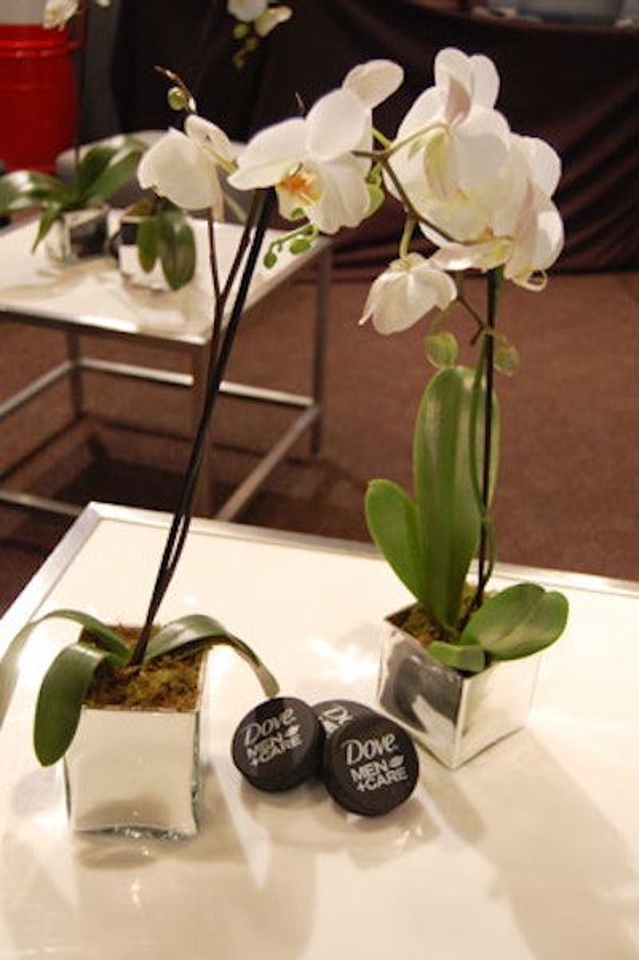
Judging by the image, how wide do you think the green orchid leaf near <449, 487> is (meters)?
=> 0.06
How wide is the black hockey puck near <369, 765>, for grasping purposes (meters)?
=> 0.08
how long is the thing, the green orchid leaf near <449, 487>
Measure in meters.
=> 0.21
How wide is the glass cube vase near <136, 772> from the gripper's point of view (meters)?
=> 0.11
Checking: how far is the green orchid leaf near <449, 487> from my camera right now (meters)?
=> 1.31
